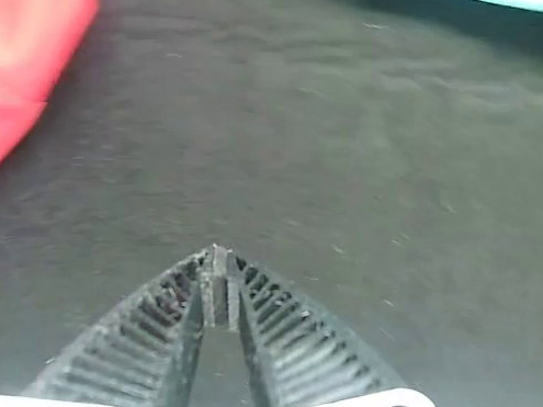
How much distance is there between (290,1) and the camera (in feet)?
0.698

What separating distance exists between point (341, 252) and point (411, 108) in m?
0.070

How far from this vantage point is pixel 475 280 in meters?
0.225

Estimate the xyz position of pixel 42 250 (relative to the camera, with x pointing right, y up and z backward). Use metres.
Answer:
(-0.095, -0.020, -0.202)

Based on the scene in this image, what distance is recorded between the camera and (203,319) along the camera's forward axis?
0.121 meters

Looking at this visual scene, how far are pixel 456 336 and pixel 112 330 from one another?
171 millimetres

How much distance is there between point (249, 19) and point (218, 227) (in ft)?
0.296

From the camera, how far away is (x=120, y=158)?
0.205 meters

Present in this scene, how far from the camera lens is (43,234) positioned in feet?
0.664

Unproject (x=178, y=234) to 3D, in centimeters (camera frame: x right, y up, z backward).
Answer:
(-3.9, -1.3, -20.9)

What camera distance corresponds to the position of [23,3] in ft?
0.606

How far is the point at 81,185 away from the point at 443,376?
17.4 centimetres

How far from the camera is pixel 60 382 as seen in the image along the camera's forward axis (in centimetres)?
8.3

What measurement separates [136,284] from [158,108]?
7.5cm

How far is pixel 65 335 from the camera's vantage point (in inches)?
8.07

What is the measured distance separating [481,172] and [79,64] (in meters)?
0.179

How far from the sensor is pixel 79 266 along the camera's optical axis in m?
0.204

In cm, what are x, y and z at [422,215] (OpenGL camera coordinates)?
(6.5, -0.5, -22.1)
